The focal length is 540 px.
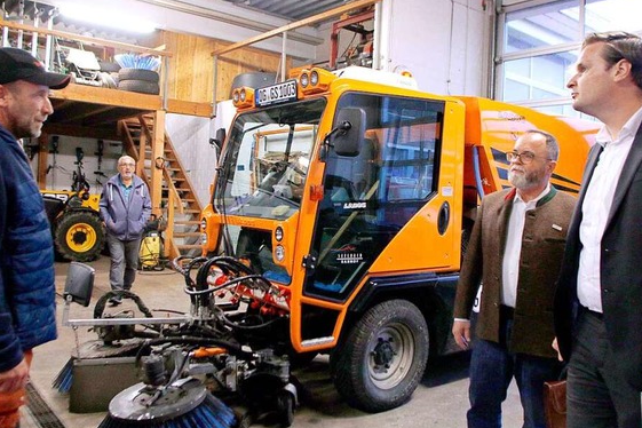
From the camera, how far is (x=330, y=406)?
136 inches

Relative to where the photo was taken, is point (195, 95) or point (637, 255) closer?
point (637, 255)

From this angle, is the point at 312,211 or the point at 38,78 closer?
the point at 38,78

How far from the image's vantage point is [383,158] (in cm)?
336

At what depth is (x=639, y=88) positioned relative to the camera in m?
1.56

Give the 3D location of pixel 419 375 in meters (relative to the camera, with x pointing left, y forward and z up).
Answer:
(-0.65, 3.54, -1.07)

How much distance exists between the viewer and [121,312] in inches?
137

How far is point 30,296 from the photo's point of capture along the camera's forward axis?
160cm

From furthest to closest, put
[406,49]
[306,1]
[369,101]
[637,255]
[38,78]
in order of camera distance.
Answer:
[306,1], [406,49], [369,101], [38,78], [637,255]

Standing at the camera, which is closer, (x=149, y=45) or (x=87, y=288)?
(x=87, y=288)

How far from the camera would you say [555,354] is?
203 cm

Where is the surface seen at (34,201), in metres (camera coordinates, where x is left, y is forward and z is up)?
(0.87, 1.64, 0.04)

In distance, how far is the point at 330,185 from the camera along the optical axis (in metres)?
3.15

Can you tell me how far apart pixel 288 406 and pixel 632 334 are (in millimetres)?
2097

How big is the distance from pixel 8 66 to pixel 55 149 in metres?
10.1

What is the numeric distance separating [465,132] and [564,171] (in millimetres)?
1191

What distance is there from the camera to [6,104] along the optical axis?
167 cm

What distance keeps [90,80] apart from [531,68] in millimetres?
7066

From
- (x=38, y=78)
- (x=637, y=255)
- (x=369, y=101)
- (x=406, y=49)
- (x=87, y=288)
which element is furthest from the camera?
(x=406, y=49)

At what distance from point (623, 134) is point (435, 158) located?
200 cm

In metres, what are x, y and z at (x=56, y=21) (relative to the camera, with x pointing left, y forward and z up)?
(5.22, 10.69, 3.80)

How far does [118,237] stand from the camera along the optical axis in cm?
564

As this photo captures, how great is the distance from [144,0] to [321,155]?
8.39 m
